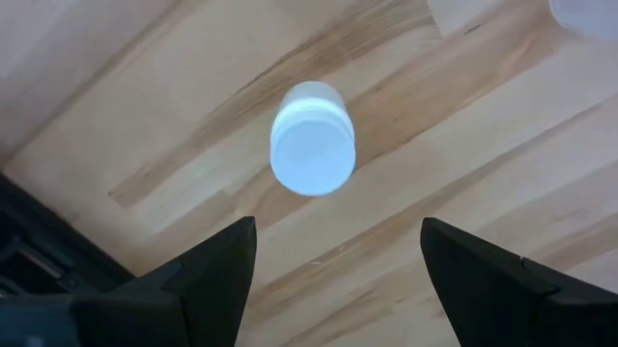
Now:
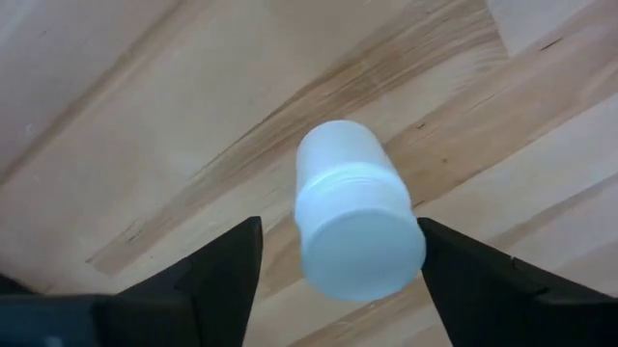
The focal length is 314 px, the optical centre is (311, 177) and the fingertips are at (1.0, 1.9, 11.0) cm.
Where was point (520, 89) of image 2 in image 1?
[453, 63]
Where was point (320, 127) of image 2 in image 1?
[298, 86]
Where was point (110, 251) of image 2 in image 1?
[128, 185]
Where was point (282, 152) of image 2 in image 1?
[268, 106]
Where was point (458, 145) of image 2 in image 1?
[407, 106]
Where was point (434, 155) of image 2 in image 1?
[387, 115]
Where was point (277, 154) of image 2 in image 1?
[264, 108]
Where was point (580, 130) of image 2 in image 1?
[503, 99]
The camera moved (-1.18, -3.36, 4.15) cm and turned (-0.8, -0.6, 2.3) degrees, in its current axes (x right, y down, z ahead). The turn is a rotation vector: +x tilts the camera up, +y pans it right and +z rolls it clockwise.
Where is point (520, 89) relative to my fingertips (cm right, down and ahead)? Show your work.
Match in image 1: (453, 63)
Lens distortion: small
Without the rotation = (453, 63) rotated by (0.8, 0.6, -2.3) degrees = (453, 52)
Disparity in x = 453 - 520 = -67 px
Pixels from centre = 453 - 311 = 142 px
Depth = (focal length × move right - pixels from centre × move ahead) / disparity = (314 × (-1.18) - 142 × 4.15) / (-67) = (-370.52 - 589.3) / (-67) = -959.82 / (-67) = 14.3 cm
Right of the camera ≈ 9.7 cm
Down from the camera ≈ -4.1 cm
From the fingertips = (right, down, depth) - fingertips = (9.7, -4.1, 14.3) - (1.0, 1.9, 11.0) = (8.7, -6.0, 3.3) cm
Would the fingertips close on that exact spot? no
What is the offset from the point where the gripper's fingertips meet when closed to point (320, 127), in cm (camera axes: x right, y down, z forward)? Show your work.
Match in image 1: (298, 86)
Lens distortion: small
Without the rotation = (298, 86) rotated by (0.8, 0.6, -2.3) degrees = (298, 82)
Disparity in y = 82 - 127 = -45 px
Pixels from centre = 82 - 177 = -95 px
Depth = (focal length × move down - pixels from centre × move ahead) / disparity = (314 × (-3.36) - (-95) × 4.15) / (-45) = (-1055.04 - (-394.25)) / (-45) = -660.79 / (-45) = 14.7 cm
Right of the camera = (x - centre x) × depth / focal length = (320 - 311) × 14.7 / 314 = 0.4 cm
Down from the camera = (y - centre y) × depth / focal length = (127 - 177) × 14.7 / 314 = -2.3 cm
From the fingertips = (right, down, depth) - fingertips = (0.4, -2.3, 14.7) - (1.0, 1.9, 11.0) = (-0.6, -4.2, 3.7) cm
Would the fingertips close on that exact spot? no
